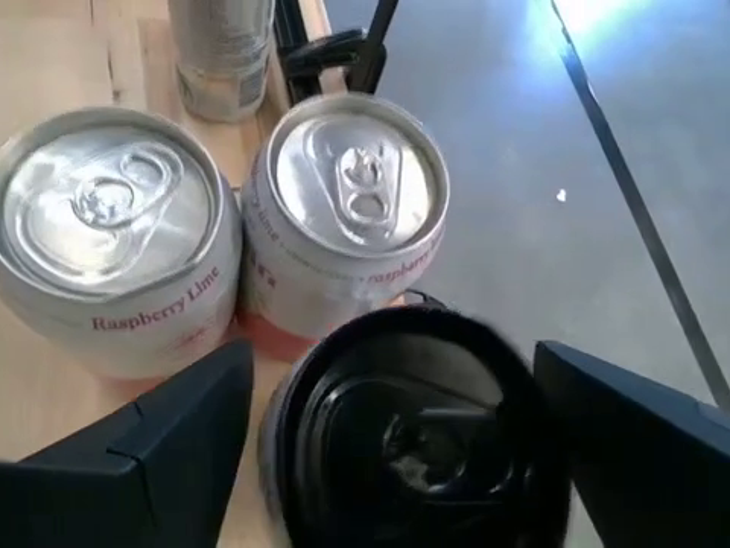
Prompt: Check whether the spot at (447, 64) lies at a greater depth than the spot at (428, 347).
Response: Yes.

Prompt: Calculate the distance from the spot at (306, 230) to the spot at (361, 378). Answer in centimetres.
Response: Around 5.9 centimetres.

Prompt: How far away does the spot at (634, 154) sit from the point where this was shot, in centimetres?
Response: Around 169.1 centimetres.

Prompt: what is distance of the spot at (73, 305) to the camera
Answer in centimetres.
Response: Around 11.3 centimetres.

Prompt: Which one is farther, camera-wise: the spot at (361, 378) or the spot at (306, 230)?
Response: The spot at (306, 230).

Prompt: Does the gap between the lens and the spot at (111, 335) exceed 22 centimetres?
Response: No.

